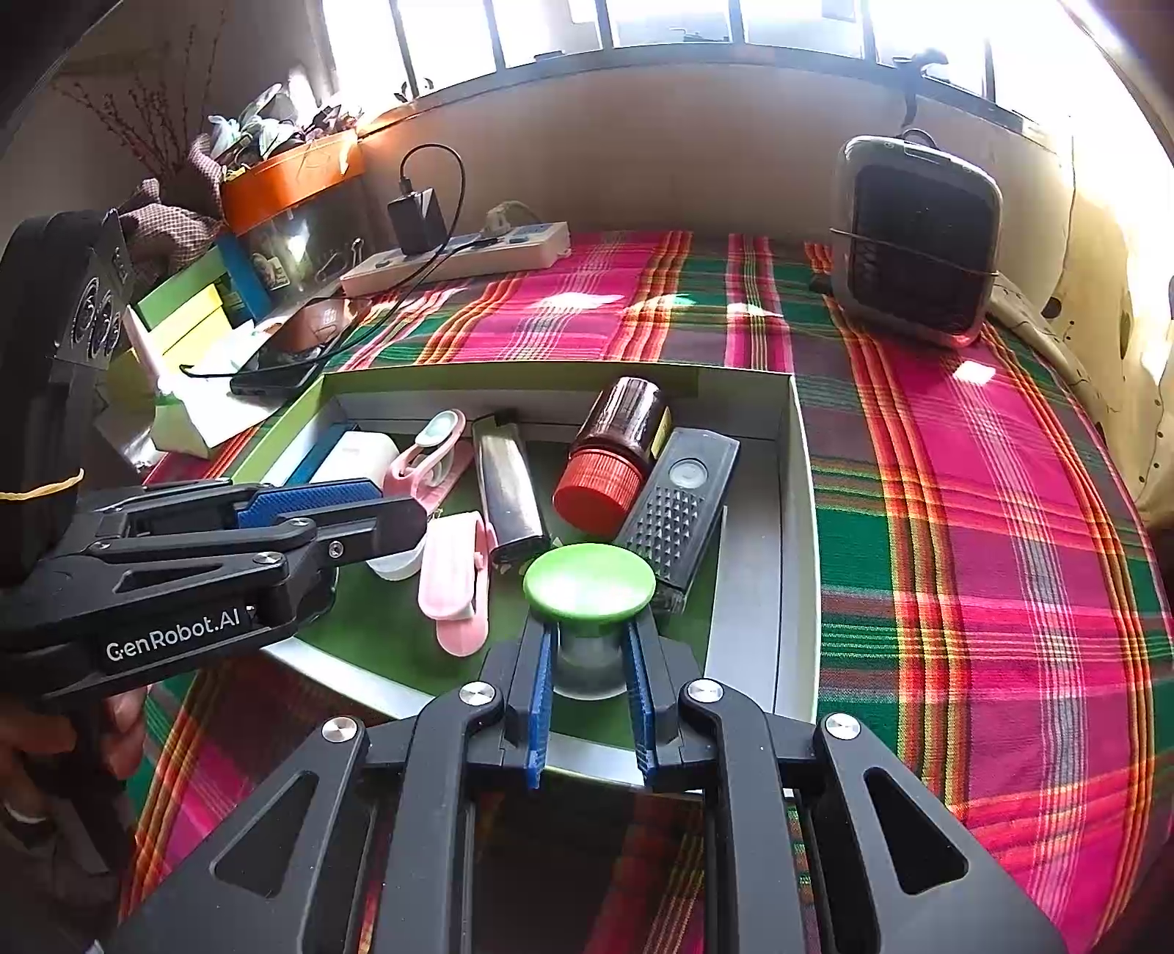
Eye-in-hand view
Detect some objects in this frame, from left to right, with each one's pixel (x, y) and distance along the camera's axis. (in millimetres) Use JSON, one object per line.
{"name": "orange planter", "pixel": [289, 178], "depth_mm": 366}
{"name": "black power adapter", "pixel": [419, 226], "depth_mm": 377}
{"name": "pink clip", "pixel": [453, 585], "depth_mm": 127}
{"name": "white power strip", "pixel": [533, 246], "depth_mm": 351}
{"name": "brown bottle", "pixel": [628, 425], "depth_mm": 155}
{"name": "gray remote control", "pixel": [671, 524], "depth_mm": 134}
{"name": "green cardboard box", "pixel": [750, 618], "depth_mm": 132}

